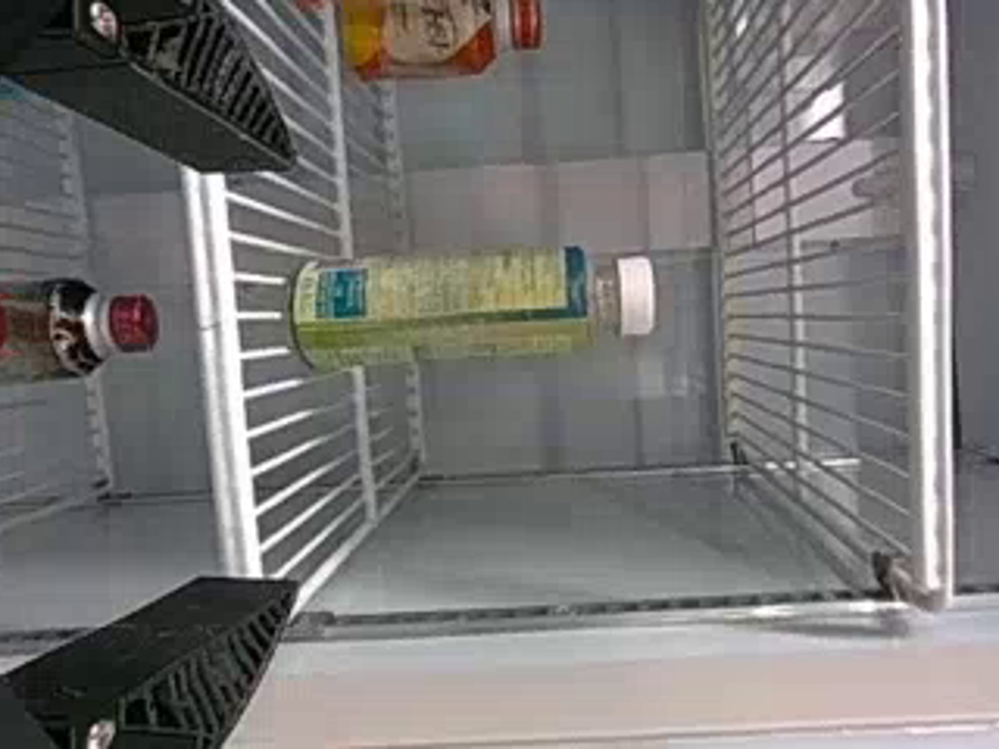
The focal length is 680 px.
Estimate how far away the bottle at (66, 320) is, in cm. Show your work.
True span: about 6.3 cm
Edge pixels: (63, 278), (72, 375)
Span in the image = sqrt((72 - 63)^2 + (375 - 278)^2) = 97 px
Depth = focal length * true span / span in the image = 680 * 6.3 / 97 = 44.2 cm
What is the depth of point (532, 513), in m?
0.488
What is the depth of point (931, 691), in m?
0.235
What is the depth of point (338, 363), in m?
0.342
